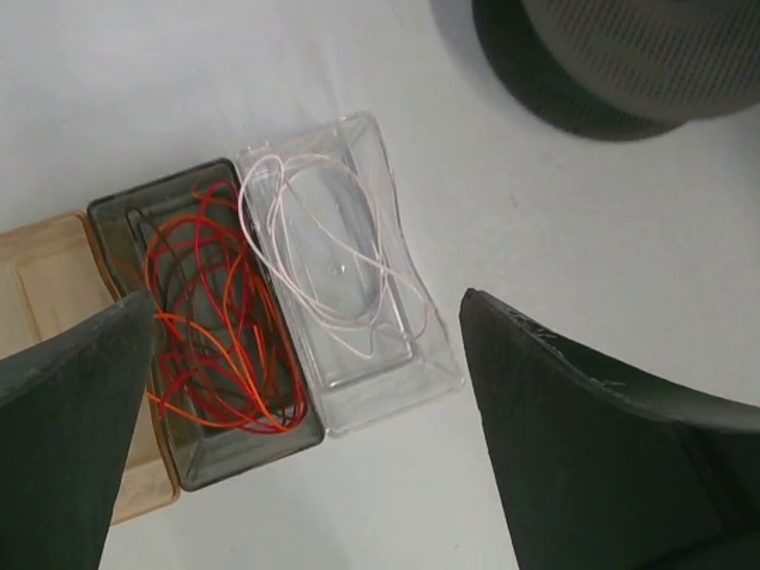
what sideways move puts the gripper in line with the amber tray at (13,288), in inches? left: 6.9 inches
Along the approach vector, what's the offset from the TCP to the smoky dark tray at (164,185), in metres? about 0.127 metres
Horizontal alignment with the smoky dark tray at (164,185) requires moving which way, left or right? left
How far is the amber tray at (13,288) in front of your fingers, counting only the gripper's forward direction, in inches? about 3.9 inches
